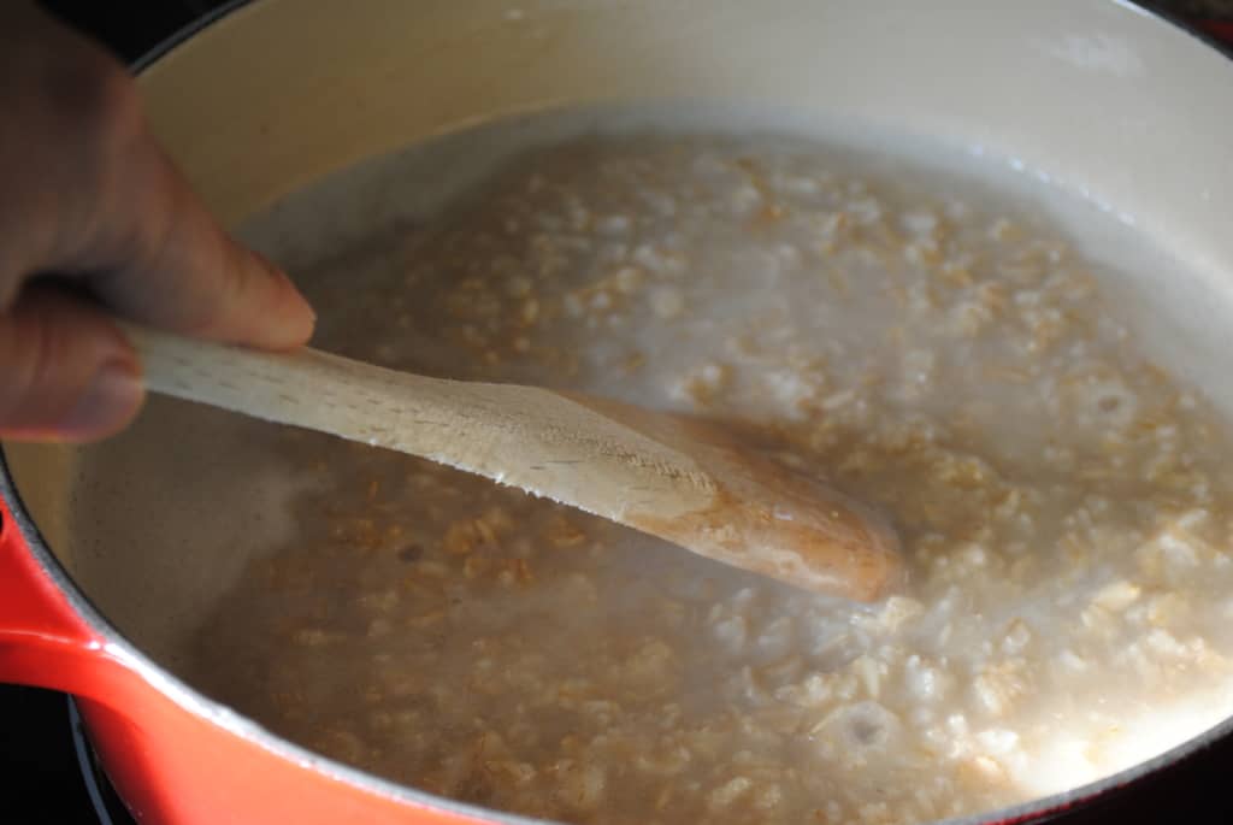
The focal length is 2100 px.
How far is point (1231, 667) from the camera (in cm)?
47.8
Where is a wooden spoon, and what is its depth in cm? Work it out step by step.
Position in the image: (555, 454)
Edges: (130, 337), (894, 547)
Size in pixels = √((894 - 130)² + (547 - 337)²) = 792 px
Actual size ≈ 17.0 cm
Distance = focal length · actual size / size in pixels = 2100 · 17.0 / 792 = 45.1 cm
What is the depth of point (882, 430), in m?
0.538
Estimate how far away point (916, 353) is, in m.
0.560
